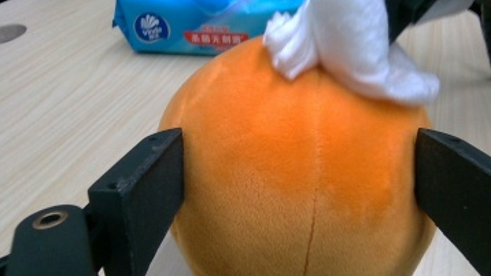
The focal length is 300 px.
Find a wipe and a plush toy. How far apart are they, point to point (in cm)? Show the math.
Wipe: pixel (332, 35), depth ≈ 8.7 cm
Plush toy: pixel (301, 217), depth ≈ 7.5 cm
Gap across the image ≈ 5.1 cm
Depth gap = 8.7 - 7.5 = 1.2 cm
Straight-line distance = sqrt(gap across the image^2 + depth gap^2) = sqrt(5.1^2 + 1.2^2) = 5.2 cm
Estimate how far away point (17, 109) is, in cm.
25.0
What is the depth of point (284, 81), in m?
0.08
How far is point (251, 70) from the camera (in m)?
0.09
